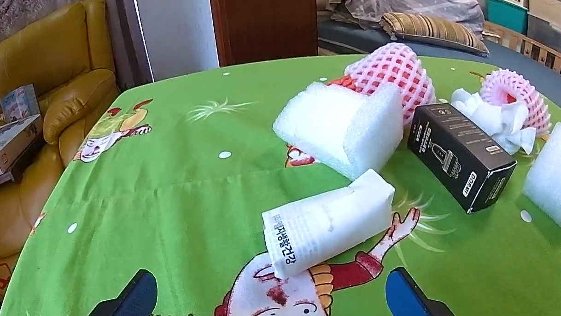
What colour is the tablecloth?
Green

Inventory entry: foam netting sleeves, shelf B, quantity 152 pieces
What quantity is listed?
152 pieces

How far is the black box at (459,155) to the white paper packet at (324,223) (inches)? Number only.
4.4

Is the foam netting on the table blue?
No, it's pink.

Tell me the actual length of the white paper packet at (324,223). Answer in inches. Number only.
2.8

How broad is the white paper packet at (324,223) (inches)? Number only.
1.3

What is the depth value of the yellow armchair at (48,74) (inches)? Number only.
38.7

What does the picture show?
A table with a patterned cloth holds a small box, a printed packet, foam pieces and foam netting, with furniture in the background.

